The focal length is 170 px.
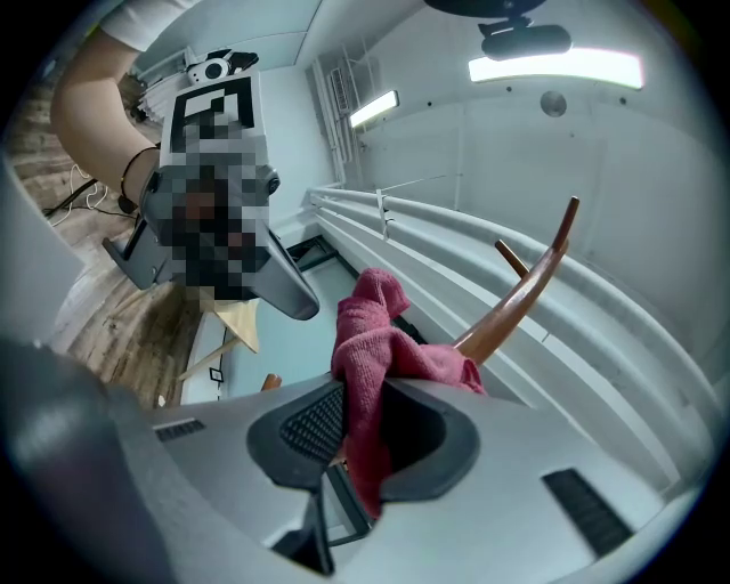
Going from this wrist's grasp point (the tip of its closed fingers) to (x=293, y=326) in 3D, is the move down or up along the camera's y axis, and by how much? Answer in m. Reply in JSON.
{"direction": "down", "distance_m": 0.282}

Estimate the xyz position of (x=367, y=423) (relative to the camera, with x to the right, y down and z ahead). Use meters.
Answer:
(0.002, 0.072, 0.079)

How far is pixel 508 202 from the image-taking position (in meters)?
1.239

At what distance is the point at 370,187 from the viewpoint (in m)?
3.021

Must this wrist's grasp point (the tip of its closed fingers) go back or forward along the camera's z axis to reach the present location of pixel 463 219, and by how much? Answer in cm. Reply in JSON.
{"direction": "forward", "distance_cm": 57.2}

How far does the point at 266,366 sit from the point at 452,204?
257.6 cm

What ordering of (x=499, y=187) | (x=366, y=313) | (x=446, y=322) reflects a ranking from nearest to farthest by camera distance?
(x=366, y=313) < (x=446, y=322) < (x=499, y=187)

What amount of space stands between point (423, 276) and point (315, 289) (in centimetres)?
118.9

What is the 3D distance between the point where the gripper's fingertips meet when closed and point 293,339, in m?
1.504

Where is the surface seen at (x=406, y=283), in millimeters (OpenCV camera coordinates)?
(302, -56, 1219)

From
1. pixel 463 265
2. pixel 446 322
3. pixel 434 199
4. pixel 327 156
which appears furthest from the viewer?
pixel 327 156

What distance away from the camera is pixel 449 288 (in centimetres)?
98.7

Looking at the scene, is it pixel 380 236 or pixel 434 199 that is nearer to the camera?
pixel 380 236

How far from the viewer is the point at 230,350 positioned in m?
1.418

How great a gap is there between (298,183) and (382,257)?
252.2 cm

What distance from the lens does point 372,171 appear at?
9.040 ft

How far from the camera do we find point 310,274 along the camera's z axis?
2.077 metres

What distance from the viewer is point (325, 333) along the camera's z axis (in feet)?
4.642

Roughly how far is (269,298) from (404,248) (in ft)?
4.263

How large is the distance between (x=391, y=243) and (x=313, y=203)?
2353 millimetres

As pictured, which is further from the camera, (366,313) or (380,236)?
(380,236)

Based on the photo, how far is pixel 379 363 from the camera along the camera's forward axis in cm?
9.4

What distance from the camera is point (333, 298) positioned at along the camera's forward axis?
5.632 feet

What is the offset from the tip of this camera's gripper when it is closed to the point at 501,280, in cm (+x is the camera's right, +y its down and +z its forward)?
(60.3, -10.2, 52.6)

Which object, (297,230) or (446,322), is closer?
(446,322)

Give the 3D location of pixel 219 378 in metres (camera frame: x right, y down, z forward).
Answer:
(-1.254, 0.751, 1.121)

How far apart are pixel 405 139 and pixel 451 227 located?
2071 mm
